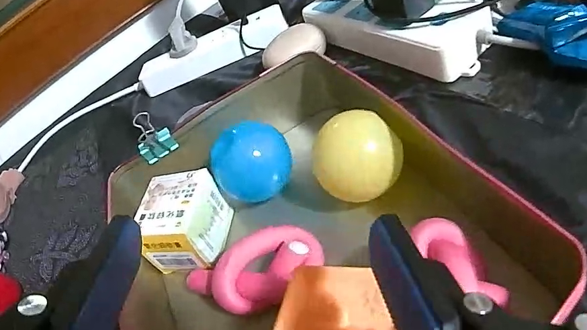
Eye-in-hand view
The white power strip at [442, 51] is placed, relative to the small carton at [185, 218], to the right in this shot.
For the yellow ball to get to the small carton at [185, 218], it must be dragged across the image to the left.
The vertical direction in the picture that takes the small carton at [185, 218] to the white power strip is up.
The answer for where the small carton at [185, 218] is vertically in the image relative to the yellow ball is down.
